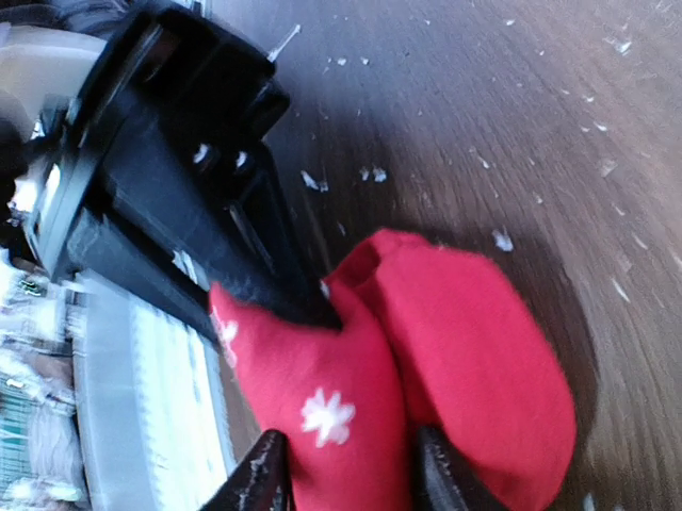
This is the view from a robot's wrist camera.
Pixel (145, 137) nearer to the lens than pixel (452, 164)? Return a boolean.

True

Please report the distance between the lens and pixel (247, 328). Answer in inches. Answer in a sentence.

That's 3.4 in.

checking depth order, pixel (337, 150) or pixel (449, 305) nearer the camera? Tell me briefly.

Pixel (449, 305), it seems.

